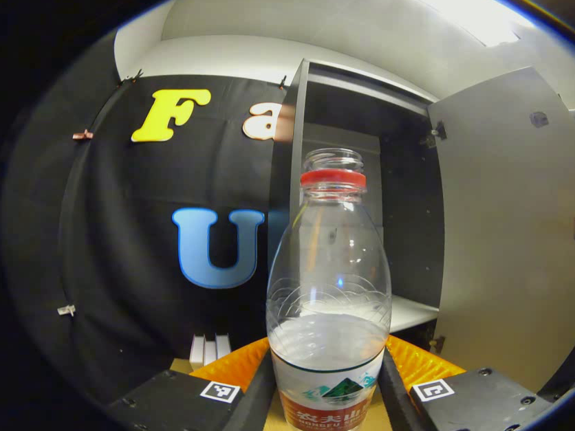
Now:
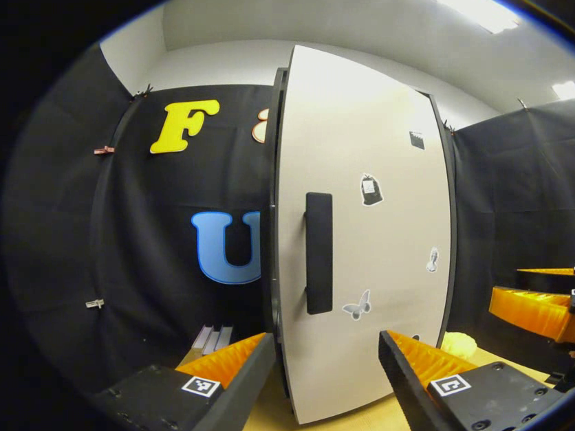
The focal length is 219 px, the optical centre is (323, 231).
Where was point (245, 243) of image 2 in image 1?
[231, 244]
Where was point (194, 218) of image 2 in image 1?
[176, 215]
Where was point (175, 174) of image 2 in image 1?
[157, 165]
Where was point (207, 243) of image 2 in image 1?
[189, 243]
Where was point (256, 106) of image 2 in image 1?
[248, 99]
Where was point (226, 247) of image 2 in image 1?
[210, 248]
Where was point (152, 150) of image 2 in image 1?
[133, 137]
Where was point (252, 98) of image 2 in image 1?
[245, 91]
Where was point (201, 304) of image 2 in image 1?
[182, 311]
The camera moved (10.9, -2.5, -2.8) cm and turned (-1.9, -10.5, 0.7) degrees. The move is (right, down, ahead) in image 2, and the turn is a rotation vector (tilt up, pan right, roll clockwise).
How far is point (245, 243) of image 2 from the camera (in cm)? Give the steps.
Match in image 1: (231, 244)
Lens distortion: too large to triangulate
Depth ≈ 76.3 cm
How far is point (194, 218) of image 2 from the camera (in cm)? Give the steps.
Match in image 1: (176, 215)
Lens distortion: too large to triangulate
Depth ≈ 71.2 cm
